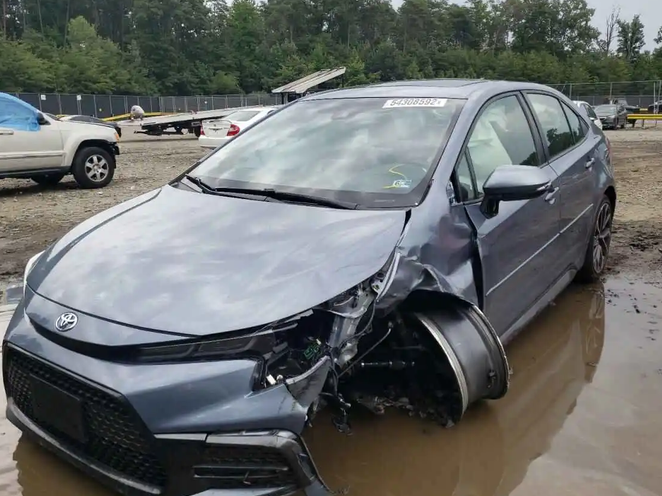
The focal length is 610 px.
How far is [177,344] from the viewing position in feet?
6.68

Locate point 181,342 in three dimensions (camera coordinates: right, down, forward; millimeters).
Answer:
(-501, 318, 2037)

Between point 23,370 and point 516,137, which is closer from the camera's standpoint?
point 23,370

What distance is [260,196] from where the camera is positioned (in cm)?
303

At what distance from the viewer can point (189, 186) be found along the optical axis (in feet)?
11.1

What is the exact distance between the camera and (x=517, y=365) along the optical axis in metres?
3.57

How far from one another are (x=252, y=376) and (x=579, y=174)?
312 cm

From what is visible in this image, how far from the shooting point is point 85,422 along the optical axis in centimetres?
211

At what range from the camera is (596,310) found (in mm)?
4455

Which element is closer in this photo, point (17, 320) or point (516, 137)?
point (17, 320)

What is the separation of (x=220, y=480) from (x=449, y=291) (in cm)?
124

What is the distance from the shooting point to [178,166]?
13910mm

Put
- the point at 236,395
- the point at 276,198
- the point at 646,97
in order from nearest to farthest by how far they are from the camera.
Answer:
the point at 236,395 < the point at 276,198 < the point at 646,97

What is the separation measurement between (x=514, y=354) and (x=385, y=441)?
1281 millimetres

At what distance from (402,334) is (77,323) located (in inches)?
53.4

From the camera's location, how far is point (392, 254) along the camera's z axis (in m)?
2.49

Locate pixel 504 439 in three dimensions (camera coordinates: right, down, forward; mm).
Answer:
(804, 889, 2836)

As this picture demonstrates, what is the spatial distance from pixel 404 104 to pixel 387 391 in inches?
62.9

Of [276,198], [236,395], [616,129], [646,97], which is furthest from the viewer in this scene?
[646,97]

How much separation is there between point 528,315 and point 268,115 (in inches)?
80.5

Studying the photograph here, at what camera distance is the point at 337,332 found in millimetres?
2269

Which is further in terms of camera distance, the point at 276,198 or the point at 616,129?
the point at 616,129

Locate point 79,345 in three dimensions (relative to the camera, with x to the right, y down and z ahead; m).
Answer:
(-0.87, 0.34, 2.10)
